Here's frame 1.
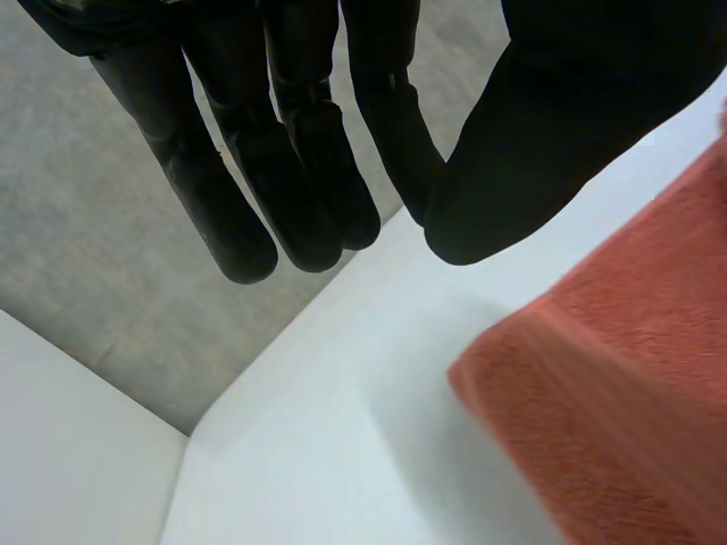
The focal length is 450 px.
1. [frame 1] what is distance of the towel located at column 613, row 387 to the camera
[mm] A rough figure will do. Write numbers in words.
one hundred sixty-five millimetres
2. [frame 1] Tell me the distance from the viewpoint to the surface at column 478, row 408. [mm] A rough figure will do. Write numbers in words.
two hundred thirteen millimetres
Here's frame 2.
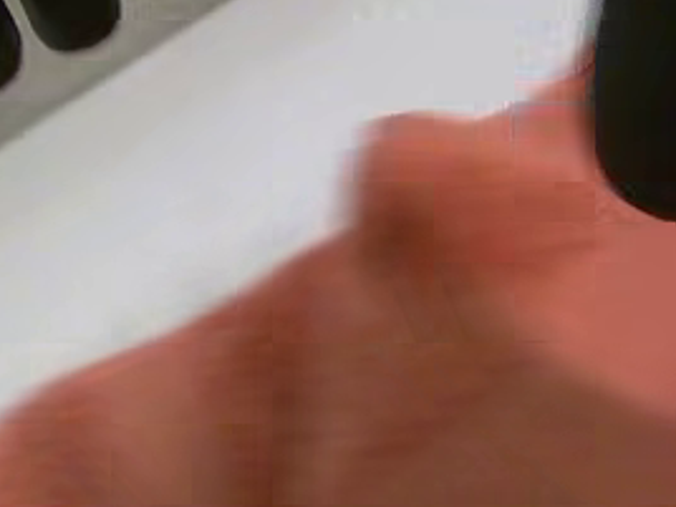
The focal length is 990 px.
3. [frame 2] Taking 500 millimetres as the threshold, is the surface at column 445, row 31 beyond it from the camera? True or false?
false
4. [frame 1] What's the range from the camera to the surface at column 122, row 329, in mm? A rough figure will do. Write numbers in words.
five hundred thirty-one millimetres
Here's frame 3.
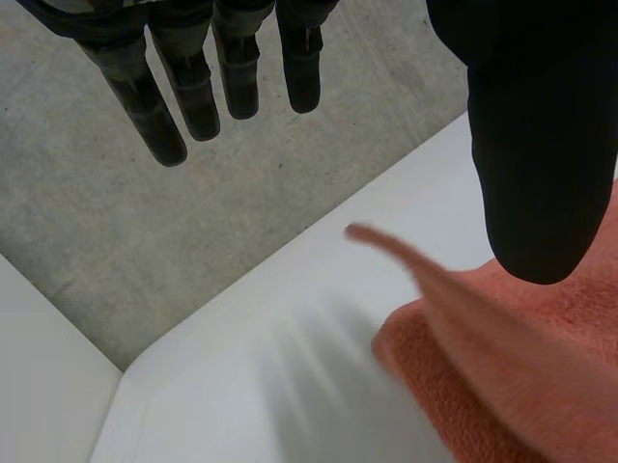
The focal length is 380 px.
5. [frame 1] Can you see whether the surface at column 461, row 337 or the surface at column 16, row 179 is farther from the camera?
the surface at column 16, row 179
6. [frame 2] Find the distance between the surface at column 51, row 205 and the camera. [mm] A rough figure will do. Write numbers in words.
four hundred forty-five millimetres
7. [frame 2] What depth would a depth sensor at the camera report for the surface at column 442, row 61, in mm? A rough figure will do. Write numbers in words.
three hundred sixty-seven millimetres
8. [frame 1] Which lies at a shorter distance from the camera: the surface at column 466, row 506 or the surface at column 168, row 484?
the surface at column 466, row 506
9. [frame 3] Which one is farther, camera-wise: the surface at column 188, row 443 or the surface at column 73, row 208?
the surface at column 73, row 208
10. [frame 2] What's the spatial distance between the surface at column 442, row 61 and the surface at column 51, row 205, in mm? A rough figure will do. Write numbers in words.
one hundred ninety-three millimetres
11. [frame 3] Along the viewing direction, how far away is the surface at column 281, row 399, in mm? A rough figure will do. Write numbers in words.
two hundred seventy-two millimetres
